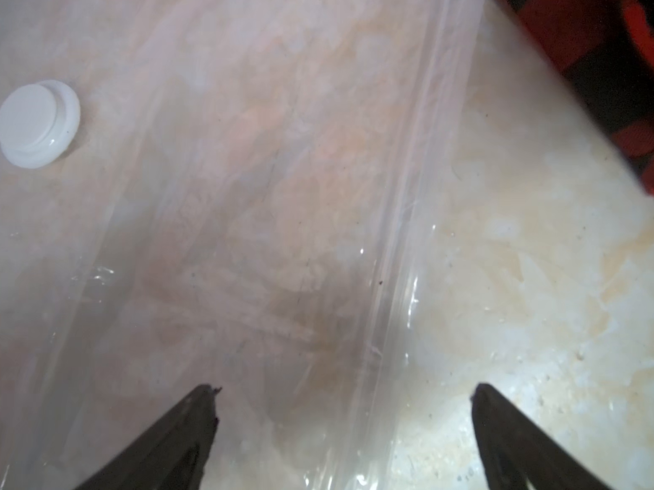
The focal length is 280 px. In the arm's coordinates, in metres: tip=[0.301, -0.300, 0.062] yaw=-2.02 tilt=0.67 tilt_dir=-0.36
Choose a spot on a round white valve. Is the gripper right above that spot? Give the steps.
Round white valve: pixel (39, 112)
Where the gripper would land: (347, 365)
Offset right in the picture ≈ -0.191 m
Offset up in the picture ≈ 0.138 m
Picture right, in the arm's axes = (cos(yaw), sin(yaw)) = (cos(-2.02), sin(-2.02)) = (-0.434, -0.901)
Picture up, in the arm's axes = (-sin(yaw), cos(yaw)) = (0.901, -0.434)
Move = offset right × picture right + offset up × picture up = -0.191 × (-0.434, -0.901) + 0.138 × (0.901, -0.434) = (0.207, 0.112) m
New position = tip + move = (0.301, -0.300) + (0.207, 0.112) = (0.508, -0.188) m
Length of the move = √(0.207² + 0.112²) = 0.235 m
Lined up (within 0.02 m)? 0.235 ≥ 0.02, so no
